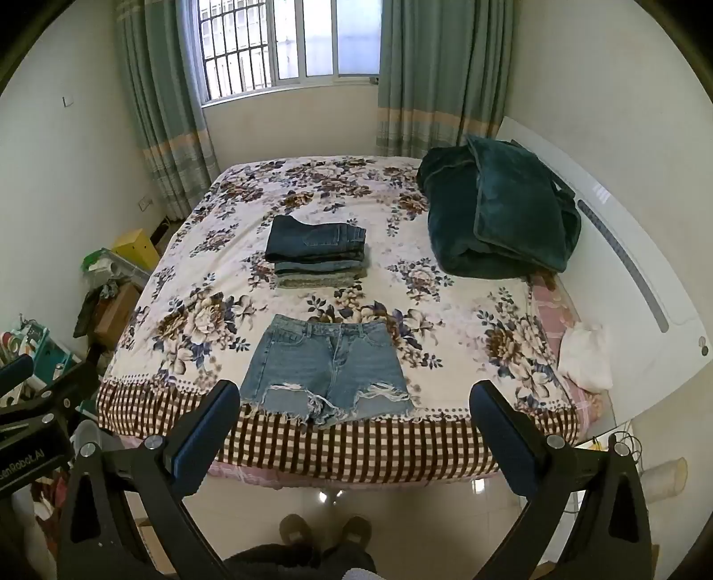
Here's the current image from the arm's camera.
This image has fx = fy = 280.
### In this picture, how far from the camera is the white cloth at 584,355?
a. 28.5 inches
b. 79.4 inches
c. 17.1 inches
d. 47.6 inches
a

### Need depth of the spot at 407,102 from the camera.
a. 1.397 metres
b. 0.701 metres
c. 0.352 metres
a

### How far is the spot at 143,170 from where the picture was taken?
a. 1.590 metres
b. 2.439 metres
a

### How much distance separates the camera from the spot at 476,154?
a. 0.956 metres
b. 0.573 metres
a

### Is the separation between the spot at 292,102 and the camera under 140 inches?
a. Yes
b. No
a

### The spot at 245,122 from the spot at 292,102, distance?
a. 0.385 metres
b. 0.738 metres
a

